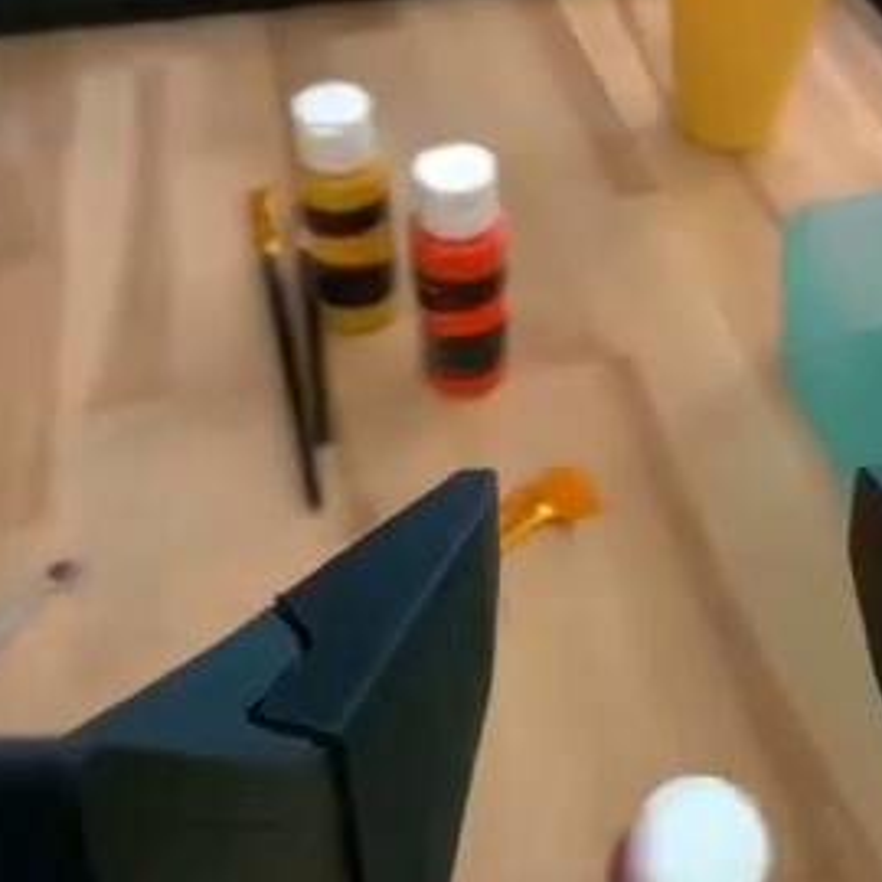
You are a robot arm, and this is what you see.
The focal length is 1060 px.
To fit around the yellow bottle at 338,171, the fingers should spread 3.1 centimetres.
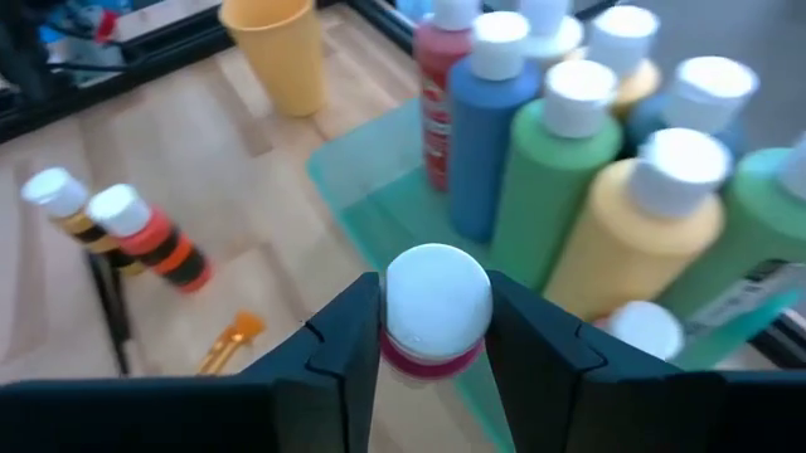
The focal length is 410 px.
To fit around the white cap at 437,281, the fingers should spread 2.4 centimetres.
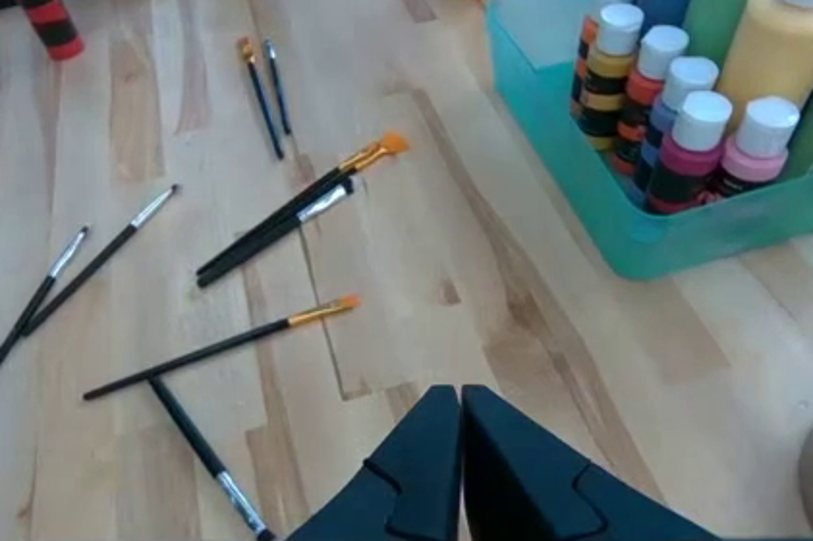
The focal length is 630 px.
To fit around the pink bottle at 756,147, the fingers should spread 3.3 centimetres.
